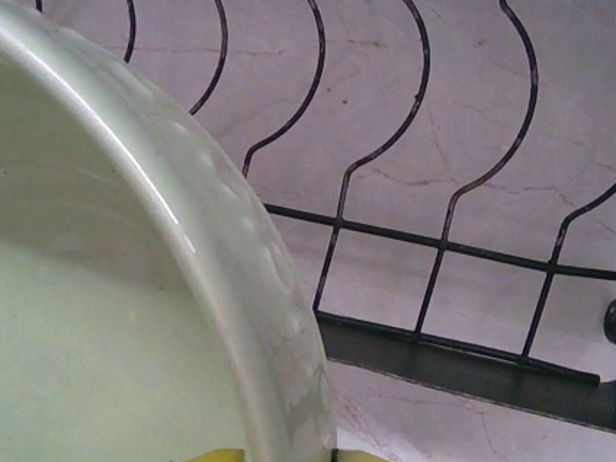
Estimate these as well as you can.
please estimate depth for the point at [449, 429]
0.216 metres
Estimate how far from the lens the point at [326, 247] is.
0.221 metres
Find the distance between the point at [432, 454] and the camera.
0.217 metres
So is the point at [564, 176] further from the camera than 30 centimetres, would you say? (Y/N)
N
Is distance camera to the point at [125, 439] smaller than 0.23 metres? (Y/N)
Y
